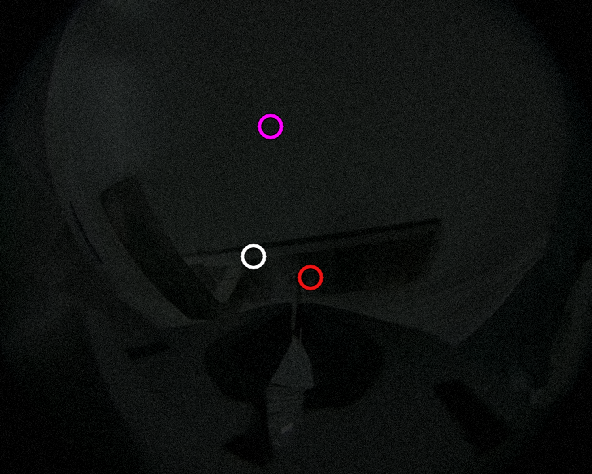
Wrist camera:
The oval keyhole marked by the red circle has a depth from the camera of 13.2 cm.
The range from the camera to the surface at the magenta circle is 7.9 cm.
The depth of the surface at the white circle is 12.5 cm.
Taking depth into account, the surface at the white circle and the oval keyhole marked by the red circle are 5.7 cm apart.
